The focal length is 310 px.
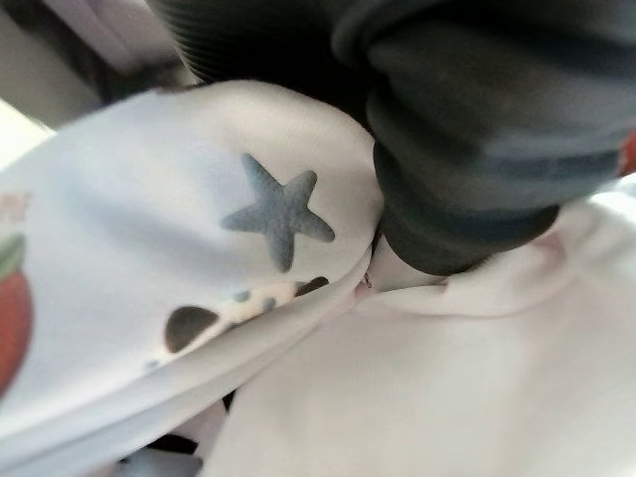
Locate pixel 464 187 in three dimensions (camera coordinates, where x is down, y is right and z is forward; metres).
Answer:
(-0.016, 0.033, 0.073)

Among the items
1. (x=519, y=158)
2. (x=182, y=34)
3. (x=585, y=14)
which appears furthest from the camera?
(x=182, y=34)

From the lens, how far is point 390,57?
63mm

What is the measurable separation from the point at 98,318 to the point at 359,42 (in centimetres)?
11.0

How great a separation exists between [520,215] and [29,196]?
0.149 meters

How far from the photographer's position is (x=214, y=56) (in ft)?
0.324

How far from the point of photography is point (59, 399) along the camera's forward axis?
0.313 feet

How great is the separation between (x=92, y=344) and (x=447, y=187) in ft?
0.377

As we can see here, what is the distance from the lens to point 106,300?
10.3 cm

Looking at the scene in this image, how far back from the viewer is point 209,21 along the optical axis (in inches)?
3.63

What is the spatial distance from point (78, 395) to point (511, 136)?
13.7 centimetres

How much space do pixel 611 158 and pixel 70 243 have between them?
0.151 meters

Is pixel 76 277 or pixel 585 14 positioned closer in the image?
pixel 585 14

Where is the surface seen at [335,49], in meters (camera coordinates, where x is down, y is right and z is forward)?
(-0.049, 0.003, 0.074)

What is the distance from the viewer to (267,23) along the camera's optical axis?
87mm

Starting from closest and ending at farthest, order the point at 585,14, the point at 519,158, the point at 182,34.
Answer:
the point at 585,14 → the point at 519,158 → the point at 182,34

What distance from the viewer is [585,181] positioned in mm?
73

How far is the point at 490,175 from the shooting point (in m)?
0.070

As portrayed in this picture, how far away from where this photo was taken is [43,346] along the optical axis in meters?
0.097

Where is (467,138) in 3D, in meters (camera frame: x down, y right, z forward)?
(-0.025, 0.030, 0.066)

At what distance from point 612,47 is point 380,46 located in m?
0.038

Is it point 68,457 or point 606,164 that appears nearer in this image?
point 606,164
